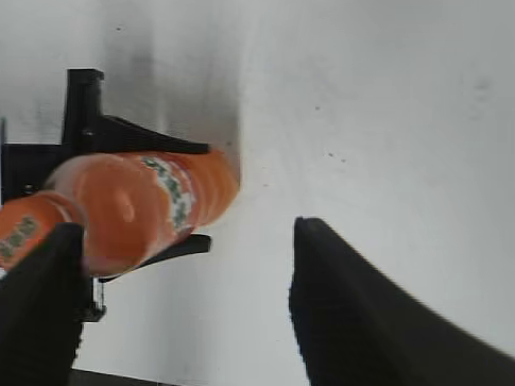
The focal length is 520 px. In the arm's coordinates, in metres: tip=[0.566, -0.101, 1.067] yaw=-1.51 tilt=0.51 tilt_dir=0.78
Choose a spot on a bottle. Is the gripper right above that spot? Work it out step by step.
Bottle: pixel (139, 204)
Going straight down, the gripper lands at: (312, 167)
Offset right in the picture ≈ -0.059 m
Offset up in the picture ≈ -0.004 m
Picture right, in the arm's axes = (cos(yaw), sin(yaw)) = (cos(-1.51), sin(-1.51)) = (0.061, -0.998)
Picture up, in the arm's axes = (-sin(yaw), cos(yaw)) = (0.998, 0.061)
Move = offset right · picture right + offset up · picture up = -0.059 · (0.061, -0.998) + (-0.004) · (0.998, 0.061) = (-0.008, 0.059) m
New position = tip + move = (0.566, -0.101) + (-0.008, 0.059) = (0.558, -0.042) m
Length of the move = √((-0.008)² + 0.059²) = 0.060 m
Lined up (within 0.02 m)? 0.060 ≥ 0.02, so no
